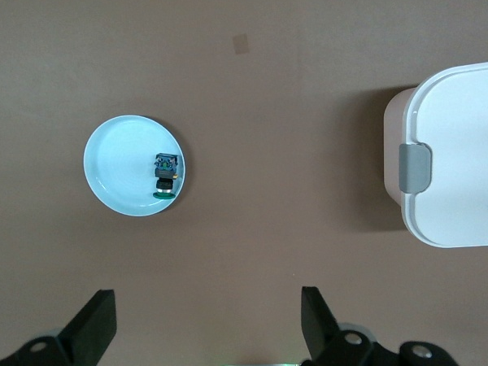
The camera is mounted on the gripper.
**Give a pixel on the box, and its distance along the optical axis in centimeters. Format: JSON**
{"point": [455, 155], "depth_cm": 39.2}

**At which pixel can you see a small blue-and-black component, and how far away, in centimeters? Format: JSON**
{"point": [165, 174], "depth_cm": 55.0}

